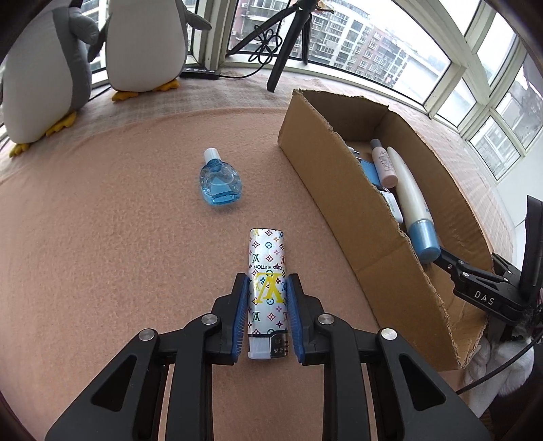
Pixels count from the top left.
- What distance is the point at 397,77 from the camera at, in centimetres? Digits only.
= 46.1
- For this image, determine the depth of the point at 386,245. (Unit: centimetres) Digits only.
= 11.0
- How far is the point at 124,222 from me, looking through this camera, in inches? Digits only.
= 5.0
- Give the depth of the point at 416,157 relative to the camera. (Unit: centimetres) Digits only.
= 20.5
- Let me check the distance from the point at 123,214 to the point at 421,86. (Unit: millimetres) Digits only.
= 971
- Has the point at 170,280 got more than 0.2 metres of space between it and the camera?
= No
